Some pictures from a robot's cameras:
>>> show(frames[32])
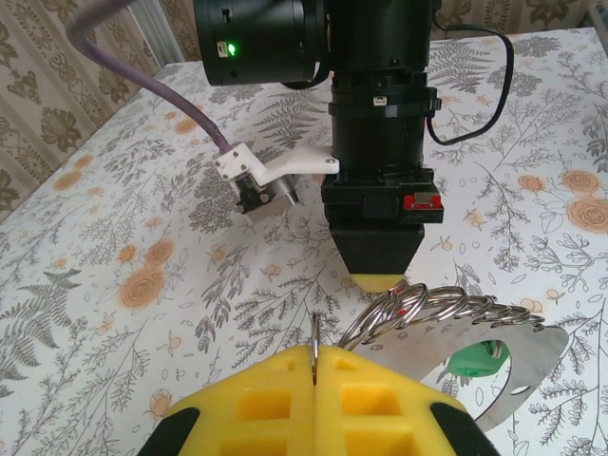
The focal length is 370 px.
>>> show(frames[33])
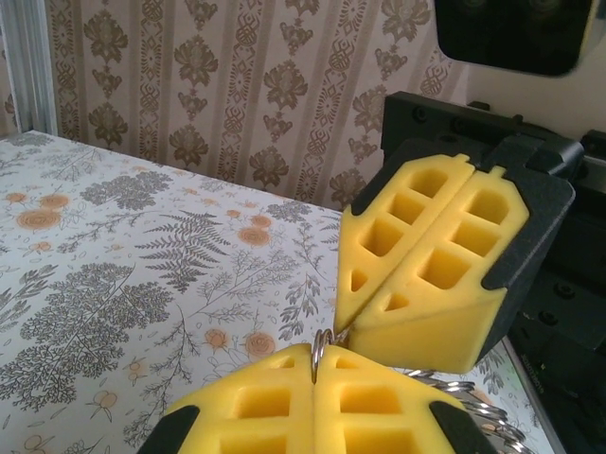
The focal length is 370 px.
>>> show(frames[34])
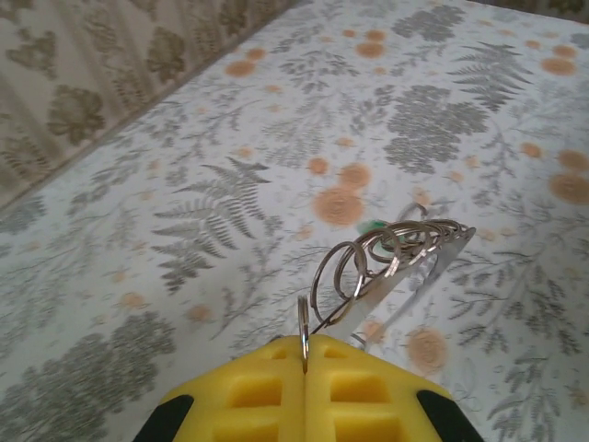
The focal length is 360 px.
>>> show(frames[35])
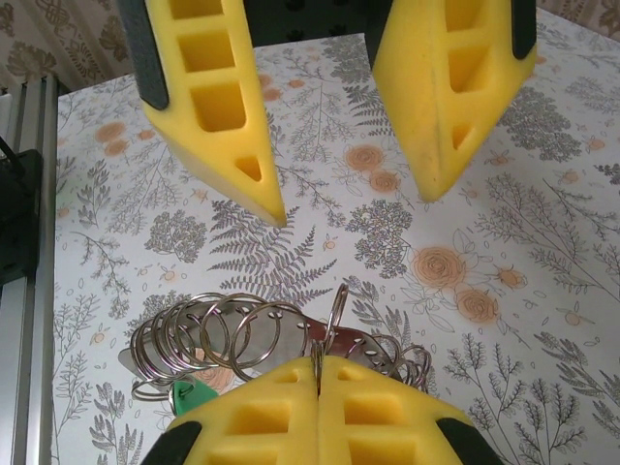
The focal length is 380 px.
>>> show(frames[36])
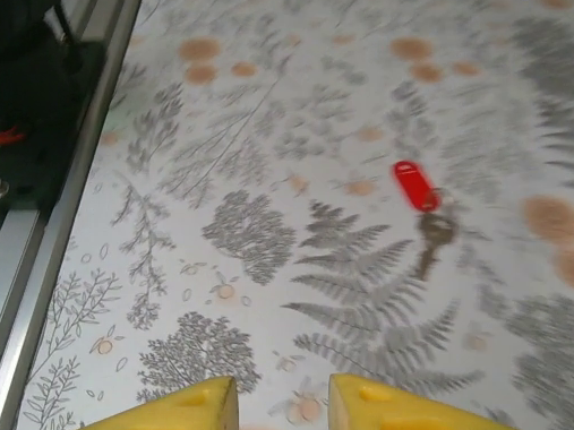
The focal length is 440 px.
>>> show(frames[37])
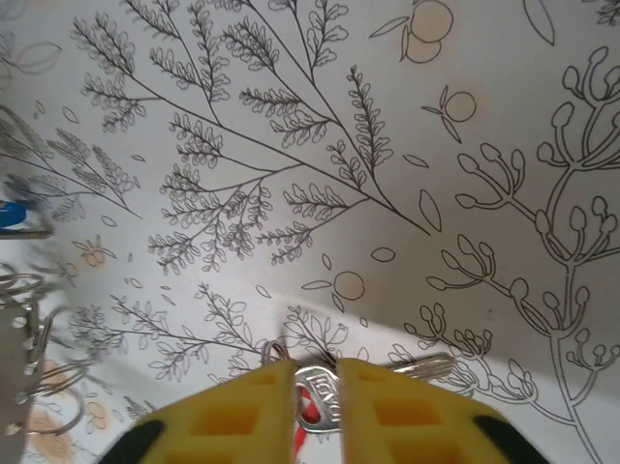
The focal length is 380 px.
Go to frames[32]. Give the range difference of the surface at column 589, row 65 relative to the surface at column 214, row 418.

About 374 millimetres

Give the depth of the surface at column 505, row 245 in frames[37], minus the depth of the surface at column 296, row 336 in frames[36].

-150 millimetres

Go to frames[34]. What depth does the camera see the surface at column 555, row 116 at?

About 396 millimetres

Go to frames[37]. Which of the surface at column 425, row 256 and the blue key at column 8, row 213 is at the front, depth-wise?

The surface at column 425, row 256

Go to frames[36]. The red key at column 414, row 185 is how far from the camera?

About 314 millimetres

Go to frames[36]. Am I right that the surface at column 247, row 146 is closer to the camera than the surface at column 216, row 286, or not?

No

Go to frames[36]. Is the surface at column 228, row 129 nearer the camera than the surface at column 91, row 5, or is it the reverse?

The surface at column 228, row 129

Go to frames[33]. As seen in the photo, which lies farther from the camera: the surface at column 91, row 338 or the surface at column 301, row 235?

The surface at column 301, row 235

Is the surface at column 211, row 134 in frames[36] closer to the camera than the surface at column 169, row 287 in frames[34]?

No

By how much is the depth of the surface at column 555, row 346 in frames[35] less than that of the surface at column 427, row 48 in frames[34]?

235 millimetres

